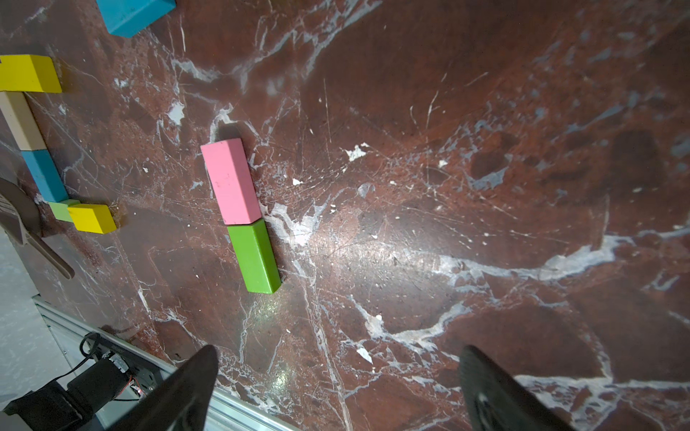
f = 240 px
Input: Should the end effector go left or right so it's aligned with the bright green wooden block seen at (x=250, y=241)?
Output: Left, I think.
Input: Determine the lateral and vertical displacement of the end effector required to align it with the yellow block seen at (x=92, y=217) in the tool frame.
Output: You'd move 29.0 cm left and 4.0 cm down.
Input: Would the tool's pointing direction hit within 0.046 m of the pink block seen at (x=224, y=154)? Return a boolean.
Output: false
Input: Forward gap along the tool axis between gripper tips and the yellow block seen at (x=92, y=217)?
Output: That'd be 18.9 cm.
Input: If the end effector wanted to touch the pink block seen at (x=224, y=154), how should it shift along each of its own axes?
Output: Move the gripper 8.4 cm left, 4.6 cm up and 11.4 cm forward.
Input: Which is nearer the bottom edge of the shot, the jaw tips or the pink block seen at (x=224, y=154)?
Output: The jaw tips are nearer the bottom of the shot than the pink block seen at (x=224, y=154).
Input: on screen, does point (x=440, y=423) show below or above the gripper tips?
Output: In the 2D image, point (x=440, y=423) is below the gripper tips.
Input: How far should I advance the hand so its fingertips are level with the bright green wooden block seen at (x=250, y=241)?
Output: Close to 10.4 cm.
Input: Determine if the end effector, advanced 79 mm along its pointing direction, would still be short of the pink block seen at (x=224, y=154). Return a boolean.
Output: true
